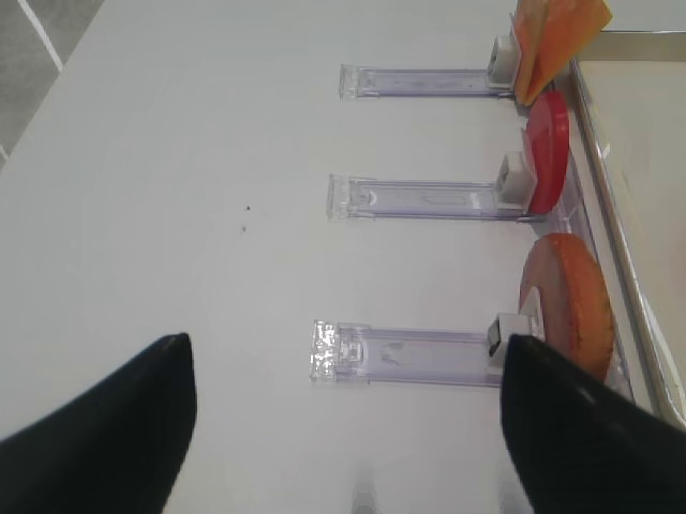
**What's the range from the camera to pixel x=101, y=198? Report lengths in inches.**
Approximately 16.3 in

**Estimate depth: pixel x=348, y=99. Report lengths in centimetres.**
Approximately 47.2 cm

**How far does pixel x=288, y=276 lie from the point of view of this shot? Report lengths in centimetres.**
Approximately 36.5 cm

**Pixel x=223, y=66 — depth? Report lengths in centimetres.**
Approximately 50.8 cm

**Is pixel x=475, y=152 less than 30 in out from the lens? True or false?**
True

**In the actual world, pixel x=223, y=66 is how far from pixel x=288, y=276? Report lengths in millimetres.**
Approximately 251 mm

